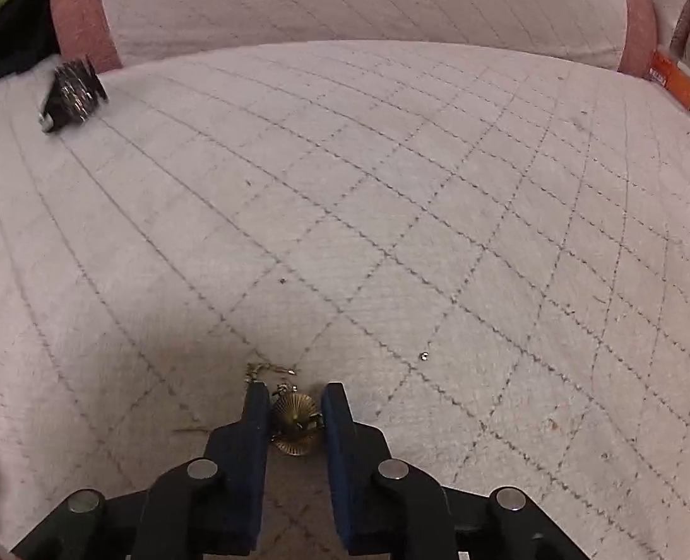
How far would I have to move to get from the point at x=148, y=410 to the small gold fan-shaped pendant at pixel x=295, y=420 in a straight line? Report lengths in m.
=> Approximately 0.055 m
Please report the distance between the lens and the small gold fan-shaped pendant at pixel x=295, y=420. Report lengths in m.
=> Approximately 0.114 m
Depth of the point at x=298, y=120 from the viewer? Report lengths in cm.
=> Approximately 22.2 cm
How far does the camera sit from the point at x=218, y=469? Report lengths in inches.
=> Approximately 2.7 in
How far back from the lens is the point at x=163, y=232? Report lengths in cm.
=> Approximately 16.7 cm
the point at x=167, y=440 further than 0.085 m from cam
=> Yes
